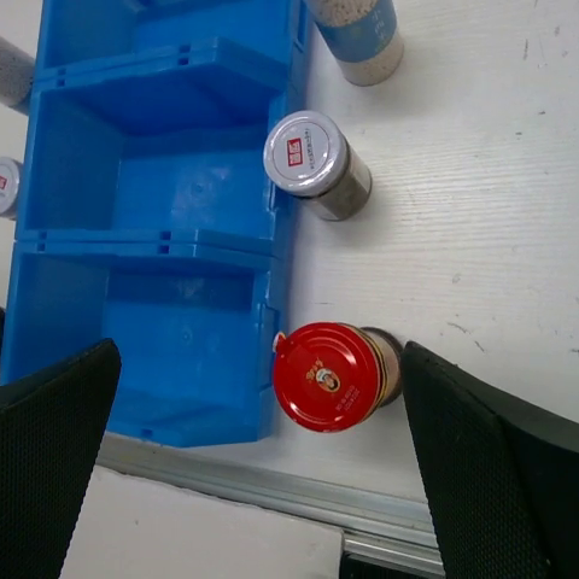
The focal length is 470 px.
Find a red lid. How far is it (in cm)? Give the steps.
Pixel: (325, 368)
Endpoints: (326, 322), (326, 431)
Span in the image = 431 - 322 = 109 px
True span ≈ 6.4 cm
Distance from the camera = focal length × true span / span in the image = 470 × 6.4 / 109 = 27.6 cm
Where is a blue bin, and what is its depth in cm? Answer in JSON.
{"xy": [191, 313], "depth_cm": 47.9}
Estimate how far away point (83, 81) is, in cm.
41.6
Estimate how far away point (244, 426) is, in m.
0.38
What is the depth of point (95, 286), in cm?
51.1
